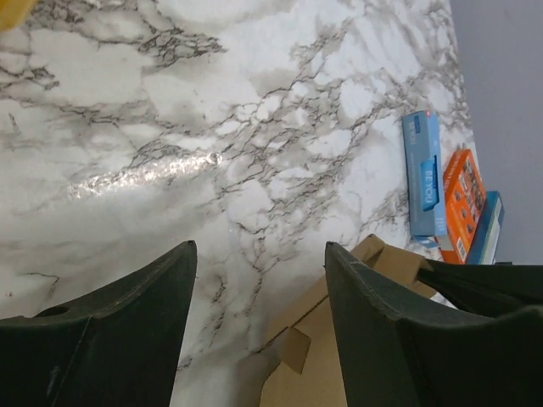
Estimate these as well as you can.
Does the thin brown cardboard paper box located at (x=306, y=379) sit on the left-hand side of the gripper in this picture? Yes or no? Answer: No.
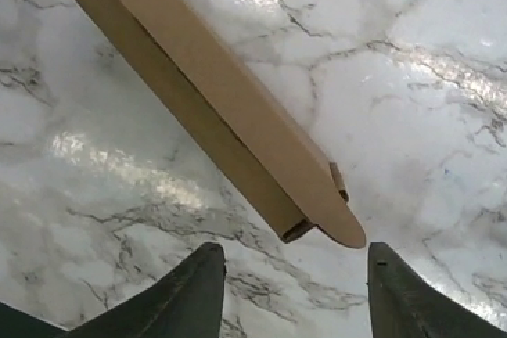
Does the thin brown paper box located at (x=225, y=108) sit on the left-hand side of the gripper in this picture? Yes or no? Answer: Yes.
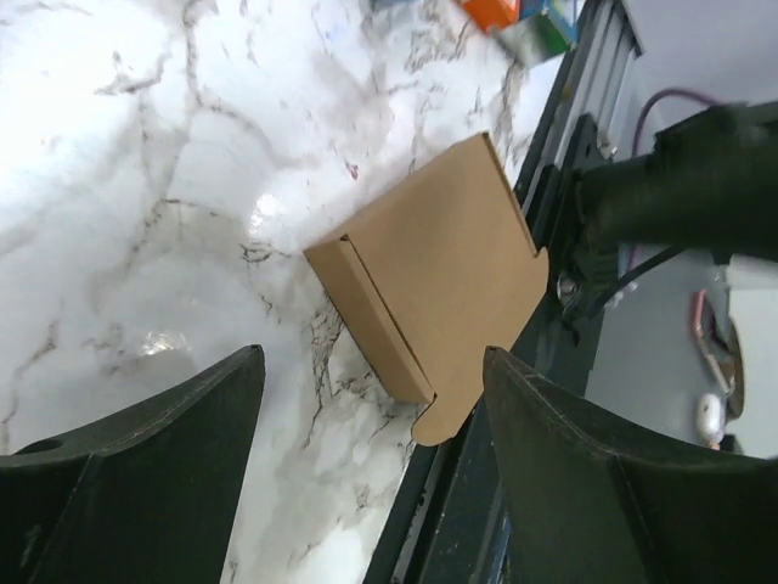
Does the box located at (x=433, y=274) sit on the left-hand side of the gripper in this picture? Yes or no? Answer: No.
